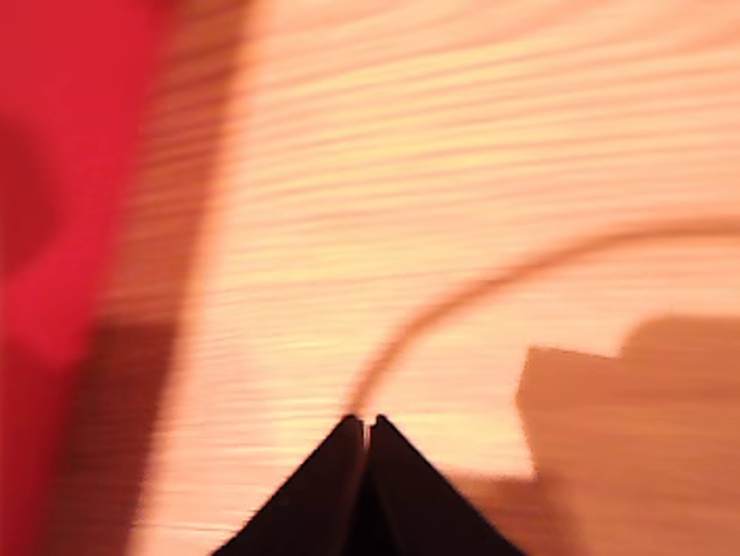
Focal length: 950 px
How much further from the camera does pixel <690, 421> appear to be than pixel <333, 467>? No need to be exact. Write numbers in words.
Sixty-four millimetres
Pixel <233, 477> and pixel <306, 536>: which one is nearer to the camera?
Pixel <306, 536>
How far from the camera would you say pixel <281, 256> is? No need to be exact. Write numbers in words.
Two hundred five millimetres
